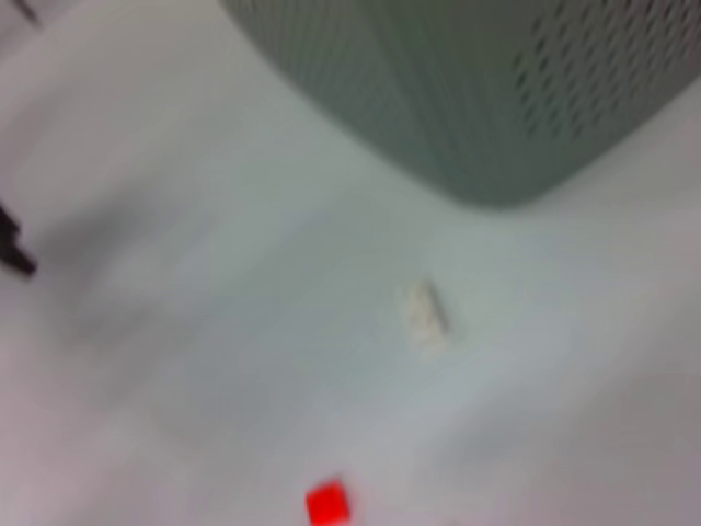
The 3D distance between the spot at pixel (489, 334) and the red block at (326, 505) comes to 11 cm.
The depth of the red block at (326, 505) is 30 cm.
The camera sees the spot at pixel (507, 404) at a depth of 29 cm.
